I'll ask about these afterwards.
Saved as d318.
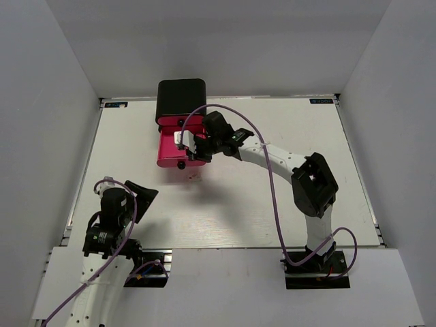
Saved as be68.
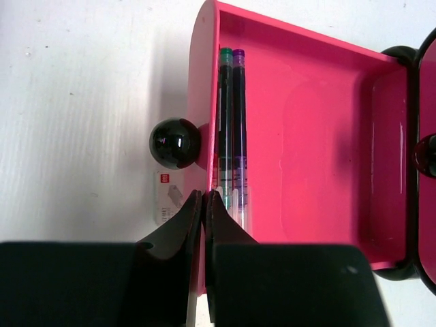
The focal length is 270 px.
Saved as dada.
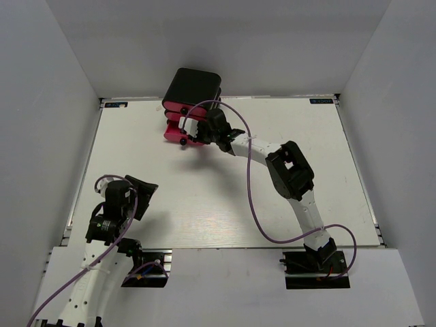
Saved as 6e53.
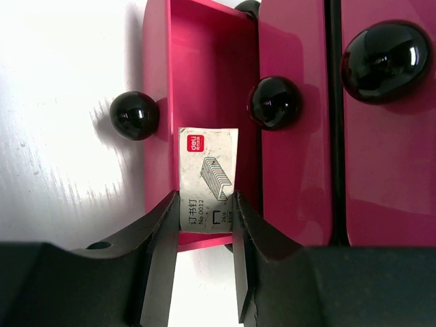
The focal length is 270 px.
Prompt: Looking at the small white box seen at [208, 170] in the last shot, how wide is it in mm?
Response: 28

